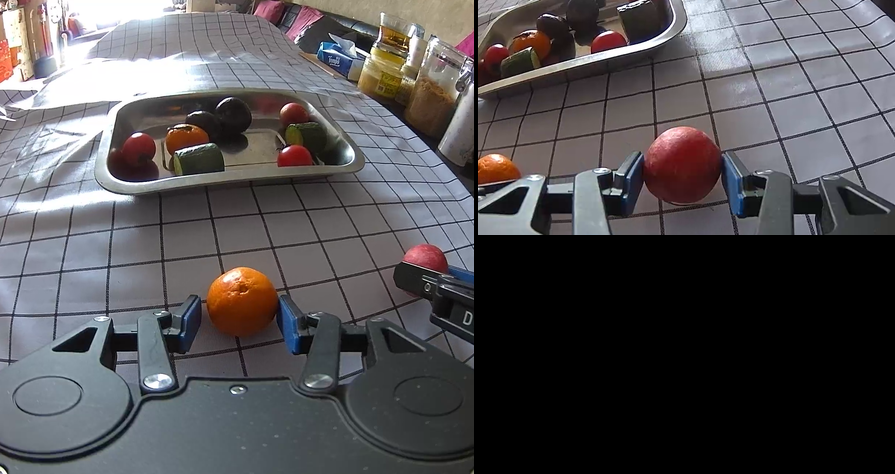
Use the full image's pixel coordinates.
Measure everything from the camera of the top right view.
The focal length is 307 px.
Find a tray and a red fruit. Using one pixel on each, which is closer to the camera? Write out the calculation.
Tray: at (671, 32), depth ≈ 24.8 cm
Red fruit: at (682, 165), depth ≈ 12.0 cm
Depths: 12.0 < 24.8
Closer: red fruit
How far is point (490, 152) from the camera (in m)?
0.221
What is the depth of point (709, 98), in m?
0.230
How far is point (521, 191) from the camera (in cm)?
7.5
